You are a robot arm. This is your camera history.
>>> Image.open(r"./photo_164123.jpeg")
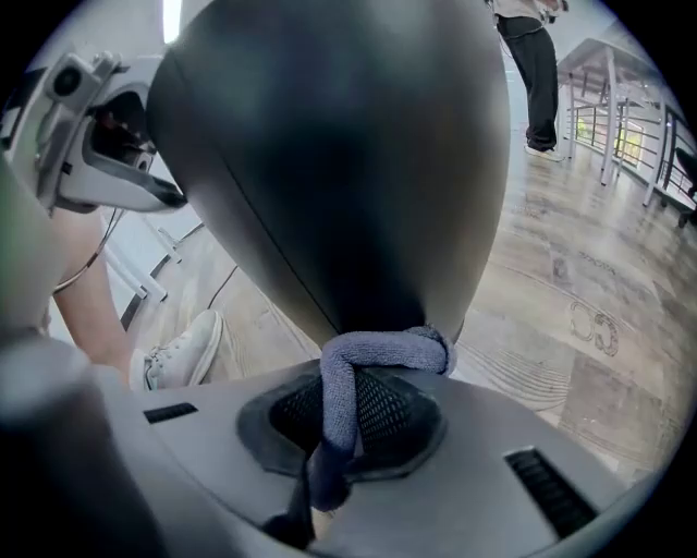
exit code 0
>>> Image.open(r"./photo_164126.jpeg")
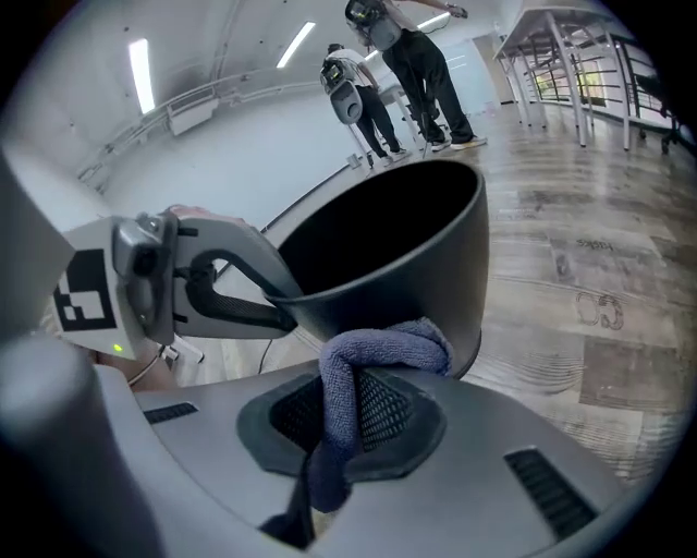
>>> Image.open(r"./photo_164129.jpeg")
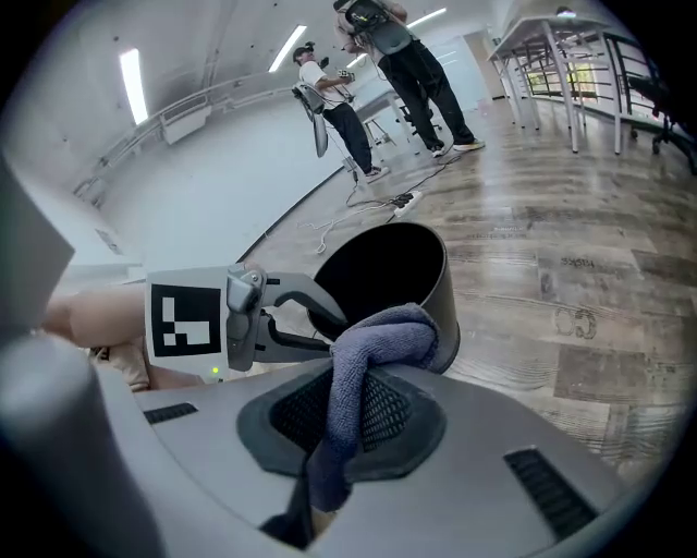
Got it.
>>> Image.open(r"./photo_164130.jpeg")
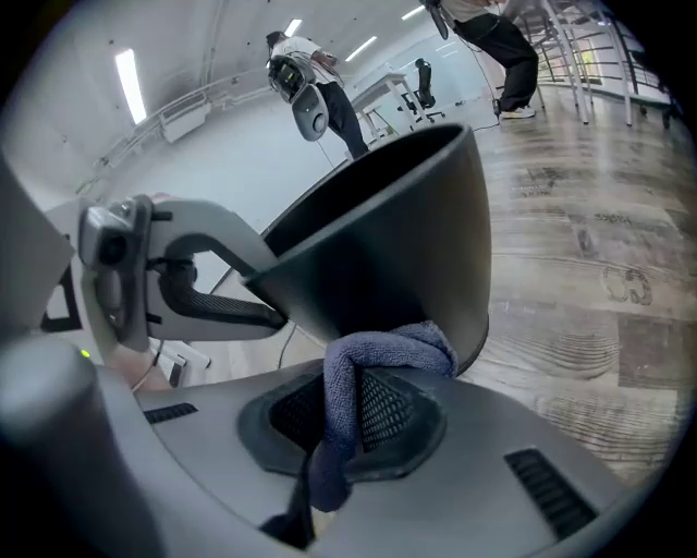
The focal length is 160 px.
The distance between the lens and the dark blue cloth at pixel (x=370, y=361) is 8.5 centimeters.
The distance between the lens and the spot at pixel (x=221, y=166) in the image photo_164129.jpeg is 236.8 centimeters.
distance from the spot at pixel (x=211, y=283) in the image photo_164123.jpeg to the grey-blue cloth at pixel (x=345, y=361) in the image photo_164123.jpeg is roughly 62.8 centimeters
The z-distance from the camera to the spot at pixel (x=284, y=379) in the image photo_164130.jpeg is 7.1 centimeters.
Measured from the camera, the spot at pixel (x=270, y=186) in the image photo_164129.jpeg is 300.4 centimeters away.
